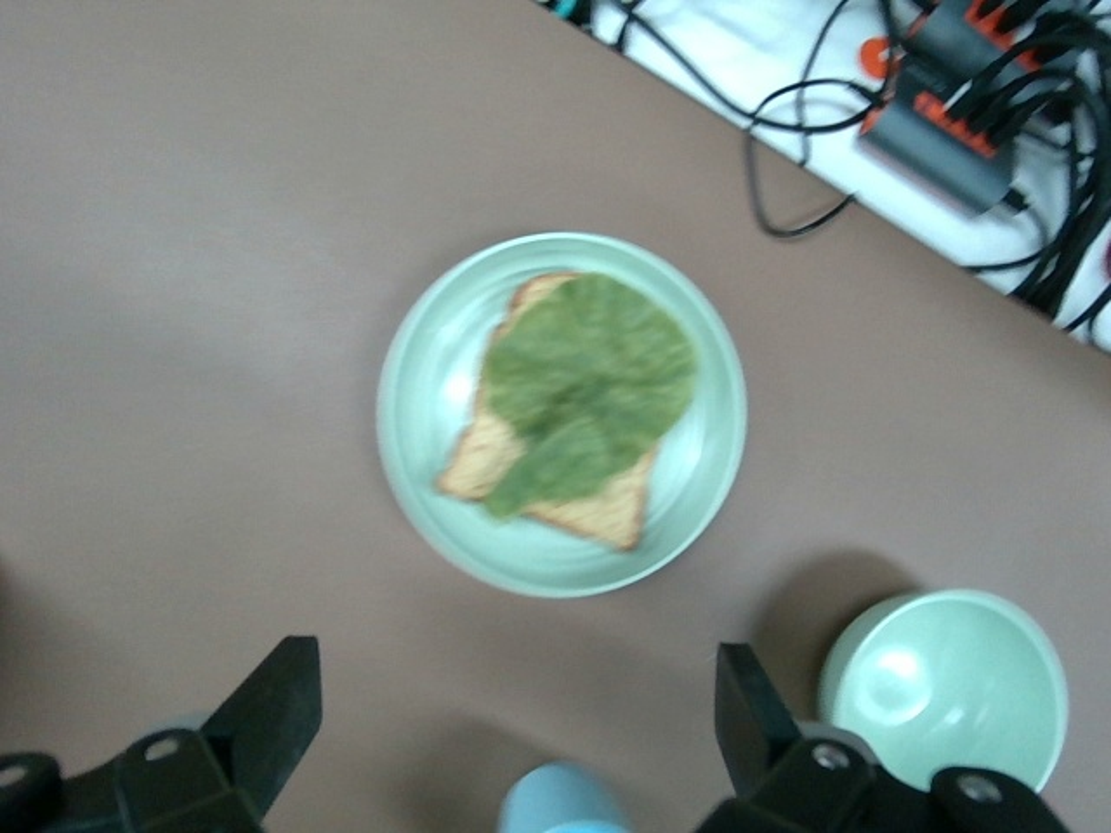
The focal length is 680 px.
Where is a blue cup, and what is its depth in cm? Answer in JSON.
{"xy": [566, 802], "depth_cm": 33.9}
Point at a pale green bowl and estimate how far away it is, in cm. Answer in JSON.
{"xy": [943, 689], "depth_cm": 40.5}
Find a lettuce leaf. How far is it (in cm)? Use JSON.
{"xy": [587, 389], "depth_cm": 36.7}
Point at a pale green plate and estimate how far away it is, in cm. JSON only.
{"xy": [700, 471], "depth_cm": 39.2}
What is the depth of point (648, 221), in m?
0.40
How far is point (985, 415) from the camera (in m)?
0.43
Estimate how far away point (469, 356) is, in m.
0.38
